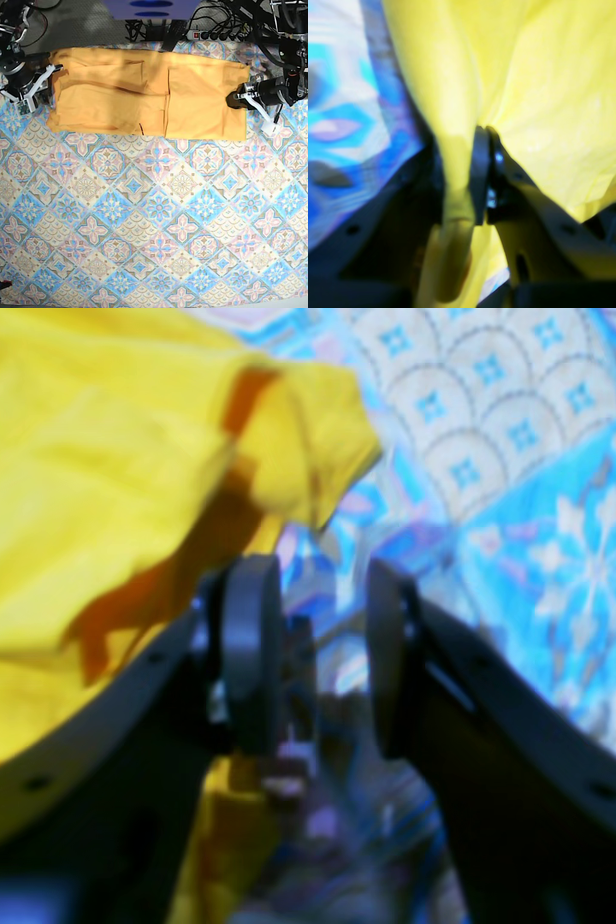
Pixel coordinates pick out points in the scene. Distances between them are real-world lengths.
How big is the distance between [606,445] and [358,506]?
109mm

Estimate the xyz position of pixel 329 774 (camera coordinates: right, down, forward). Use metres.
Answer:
(0.008, 0.060, 0.177)

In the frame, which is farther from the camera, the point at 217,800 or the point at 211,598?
the point at 217,800

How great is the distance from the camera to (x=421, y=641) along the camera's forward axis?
0.291ft

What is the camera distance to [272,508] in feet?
0.540

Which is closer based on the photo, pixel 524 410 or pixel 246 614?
pixel 246 614

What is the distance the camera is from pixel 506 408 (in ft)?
0.601

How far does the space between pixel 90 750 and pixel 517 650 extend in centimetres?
16.8

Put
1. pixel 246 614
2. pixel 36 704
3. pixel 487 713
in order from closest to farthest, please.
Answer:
pixel 487 713
pixel 246 614
pixel 36 704

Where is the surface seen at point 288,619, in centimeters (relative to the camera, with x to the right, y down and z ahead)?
(-0.7, 0.1, 17.5)

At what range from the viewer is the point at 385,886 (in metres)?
0.180

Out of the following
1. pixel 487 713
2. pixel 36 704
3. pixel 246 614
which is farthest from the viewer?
pixel 36 704

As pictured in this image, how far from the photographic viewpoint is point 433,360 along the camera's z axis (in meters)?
0.180

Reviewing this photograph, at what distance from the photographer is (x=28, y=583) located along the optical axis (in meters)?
0.129

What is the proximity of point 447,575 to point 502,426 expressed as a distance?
0.063m

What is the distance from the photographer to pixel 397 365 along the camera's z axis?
17.8cm

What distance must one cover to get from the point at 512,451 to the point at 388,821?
0.501 feet

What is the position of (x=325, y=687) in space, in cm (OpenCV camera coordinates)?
(0.7, 2.7, 17.7)

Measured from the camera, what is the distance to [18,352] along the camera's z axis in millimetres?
147

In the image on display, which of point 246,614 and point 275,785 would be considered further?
point 275,785

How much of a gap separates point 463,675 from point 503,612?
122 mm

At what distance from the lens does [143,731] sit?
0.070 meters

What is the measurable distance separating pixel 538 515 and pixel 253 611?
14.7 cm
